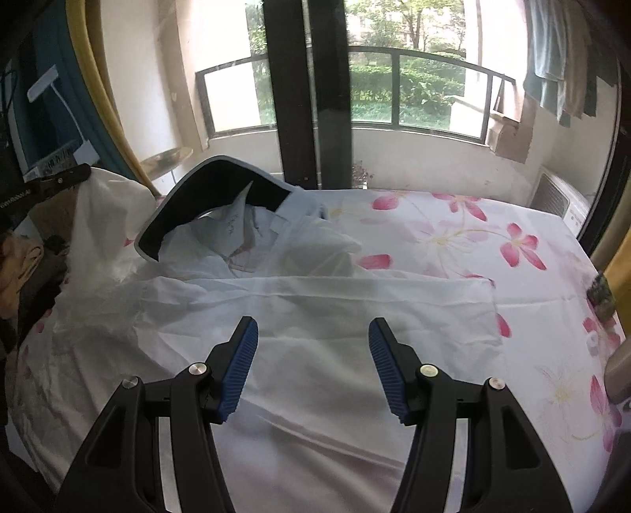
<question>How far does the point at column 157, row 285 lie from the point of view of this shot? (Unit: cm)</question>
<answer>24.2 cm.</answer>
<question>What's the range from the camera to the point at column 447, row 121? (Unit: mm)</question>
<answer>1343 mm.</answer>
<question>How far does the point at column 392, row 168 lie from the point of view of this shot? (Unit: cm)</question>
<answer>156.5 cm.</answer>
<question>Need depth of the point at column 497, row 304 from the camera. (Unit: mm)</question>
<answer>197 mm.</answer>
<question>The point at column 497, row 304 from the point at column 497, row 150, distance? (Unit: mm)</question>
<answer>1710 mm.</answer>
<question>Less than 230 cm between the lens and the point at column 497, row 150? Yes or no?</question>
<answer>Yes.</answer>
